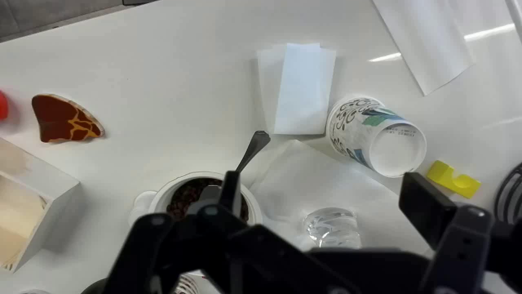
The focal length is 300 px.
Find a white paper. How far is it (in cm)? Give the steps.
Location: (428, 38)
Edge pixels: (398, 48), (453, 19)
Apparent span = √((453 − 398)² + (48 − 19)²) = 62 px
Physical span ≈ 7.9 cm
Distance = focal length × physical span ÷ apparent span = 300 × 7.9 ÷ 62 = 38.2 cm
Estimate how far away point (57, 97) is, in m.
0.40
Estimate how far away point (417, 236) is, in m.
0.48
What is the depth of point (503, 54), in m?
0.41
